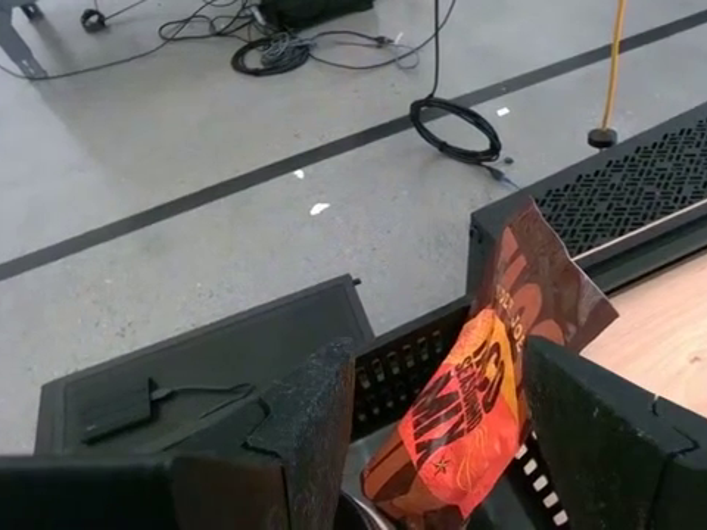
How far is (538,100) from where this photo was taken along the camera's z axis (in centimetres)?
157.9

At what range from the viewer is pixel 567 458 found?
8.1cm

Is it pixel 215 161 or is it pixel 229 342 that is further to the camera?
pixel 215 161

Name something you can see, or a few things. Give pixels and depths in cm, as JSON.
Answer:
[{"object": "orange-brown snack packet", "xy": [467, 390], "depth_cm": 16.3}]

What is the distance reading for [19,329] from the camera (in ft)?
4.450

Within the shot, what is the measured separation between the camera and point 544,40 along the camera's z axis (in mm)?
1777

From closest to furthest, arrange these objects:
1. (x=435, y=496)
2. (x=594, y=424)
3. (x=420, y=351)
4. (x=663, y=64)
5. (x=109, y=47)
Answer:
(x=594, y=424) < (x=435, y=496) < (x=420, y=351) < (x=663, y=64) < (x=109, y=47)

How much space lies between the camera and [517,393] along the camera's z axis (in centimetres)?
13.4

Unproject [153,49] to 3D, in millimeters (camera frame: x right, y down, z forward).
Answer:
(-858, -934, 2132)

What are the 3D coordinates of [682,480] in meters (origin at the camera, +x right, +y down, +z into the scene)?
(0.039, 0.025, 0.052)

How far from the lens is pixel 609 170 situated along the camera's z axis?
2.093 ft

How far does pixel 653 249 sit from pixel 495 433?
15.9 centimetres

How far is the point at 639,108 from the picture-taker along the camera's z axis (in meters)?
1.484

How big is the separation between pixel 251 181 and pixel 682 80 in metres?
1.492

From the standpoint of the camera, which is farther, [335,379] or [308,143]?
[308,143]

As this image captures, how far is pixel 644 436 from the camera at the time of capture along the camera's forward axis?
59mm

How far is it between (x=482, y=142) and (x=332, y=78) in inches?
26.63

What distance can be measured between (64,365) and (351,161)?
97.8 centimetres
